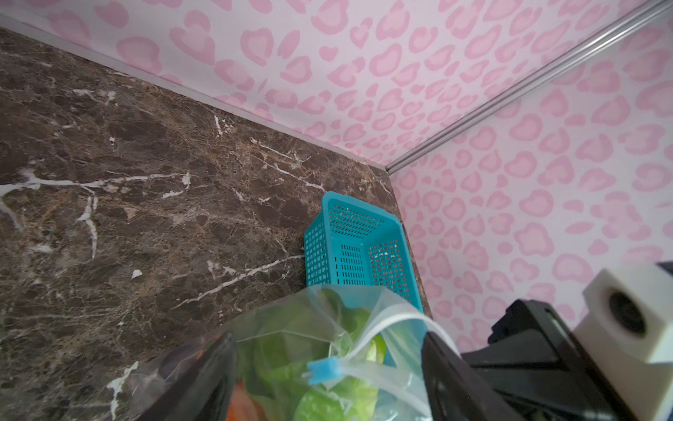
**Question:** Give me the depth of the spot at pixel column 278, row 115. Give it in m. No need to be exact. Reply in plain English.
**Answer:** In this image, the depth of the spot at pixel column 278, row 115 is roughly 0.57m.

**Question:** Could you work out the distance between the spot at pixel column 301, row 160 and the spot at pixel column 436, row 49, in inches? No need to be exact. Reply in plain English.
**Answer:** In the real scene, the spot at pixel column 301, row 160 and the spot at pixel column 436, row 49 are separated by 15in, point to point.

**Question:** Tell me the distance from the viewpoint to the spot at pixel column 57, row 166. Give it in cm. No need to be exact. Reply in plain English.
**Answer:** In camera coordinates, the spot at pixel column 57, row 166 has a depth of 27cm.

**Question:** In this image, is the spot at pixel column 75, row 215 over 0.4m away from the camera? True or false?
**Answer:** False

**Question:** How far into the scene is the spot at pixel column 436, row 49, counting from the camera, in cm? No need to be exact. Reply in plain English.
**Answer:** Along the camera's viewing axis, the spot at pixel column 436, row 49 is 51cm out.

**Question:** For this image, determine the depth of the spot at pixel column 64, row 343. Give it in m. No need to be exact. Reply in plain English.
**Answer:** From the lens, the spot at pixel column 64, row 343 is about 0.23m away.

